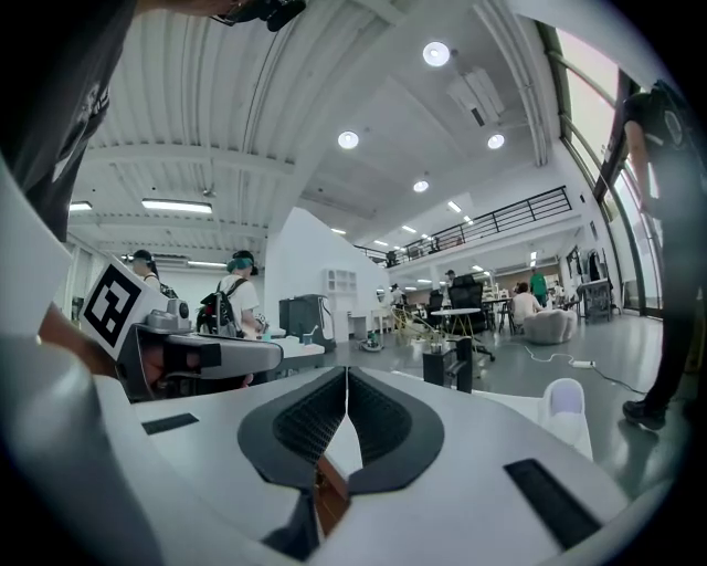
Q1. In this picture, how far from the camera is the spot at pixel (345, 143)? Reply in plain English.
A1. I'd estimate 3.49 m.

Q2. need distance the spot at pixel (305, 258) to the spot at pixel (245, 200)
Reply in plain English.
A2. Around 1.90 m, point to point.

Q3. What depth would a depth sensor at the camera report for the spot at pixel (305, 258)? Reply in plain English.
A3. Somewhere near 3.97 m.

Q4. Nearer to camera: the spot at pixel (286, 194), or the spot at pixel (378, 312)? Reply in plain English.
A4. The spot at pixel (286, 194) is closest.

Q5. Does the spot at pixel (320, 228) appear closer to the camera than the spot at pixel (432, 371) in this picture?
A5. No

